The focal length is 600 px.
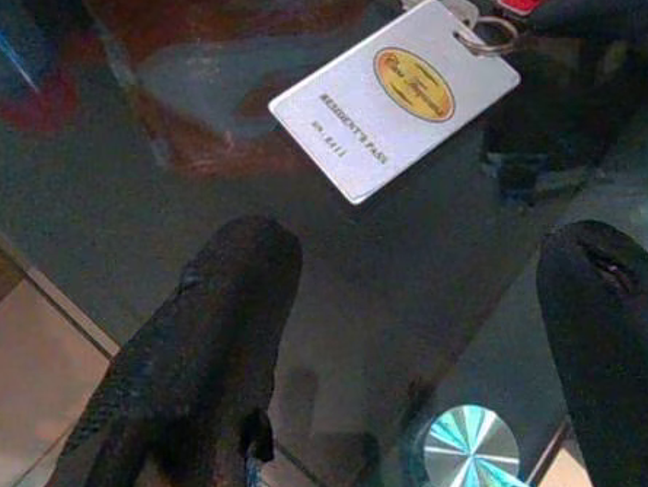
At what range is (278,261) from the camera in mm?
94

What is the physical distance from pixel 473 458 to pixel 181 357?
5.16 inches

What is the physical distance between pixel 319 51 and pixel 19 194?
116 millimetres

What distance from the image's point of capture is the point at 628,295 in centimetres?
7.5

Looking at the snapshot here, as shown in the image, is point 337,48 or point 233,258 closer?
point 233,258

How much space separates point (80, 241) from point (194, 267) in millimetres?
125

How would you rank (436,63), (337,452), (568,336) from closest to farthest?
(568,336)
(337,452)
(436,63)

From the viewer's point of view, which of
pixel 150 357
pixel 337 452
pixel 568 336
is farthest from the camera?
pixel 337 452

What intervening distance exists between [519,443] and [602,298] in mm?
112

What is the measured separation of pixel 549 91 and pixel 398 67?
59mm

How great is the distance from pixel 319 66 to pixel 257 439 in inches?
6.63

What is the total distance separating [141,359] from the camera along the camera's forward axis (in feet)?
0.227

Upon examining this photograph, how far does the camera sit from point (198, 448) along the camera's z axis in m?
0.066

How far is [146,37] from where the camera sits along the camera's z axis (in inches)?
8.97

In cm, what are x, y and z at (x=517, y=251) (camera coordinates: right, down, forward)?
(6.6, 0.3, 19.9)

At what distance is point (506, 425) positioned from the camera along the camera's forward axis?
177 millimetres

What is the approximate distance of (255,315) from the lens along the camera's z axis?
8.1 cm

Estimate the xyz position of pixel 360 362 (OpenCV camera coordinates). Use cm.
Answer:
(1.1, 3.6, 18.5)

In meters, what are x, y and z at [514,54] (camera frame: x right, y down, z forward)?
(0.074, -0.073, 0.222)

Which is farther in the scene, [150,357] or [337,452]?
[337,452]

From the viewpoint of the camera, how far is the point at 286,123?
0.684ft

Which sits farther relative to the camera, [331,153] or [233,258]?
[331,153]

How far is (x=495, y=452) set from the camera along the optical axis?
0.174 meters
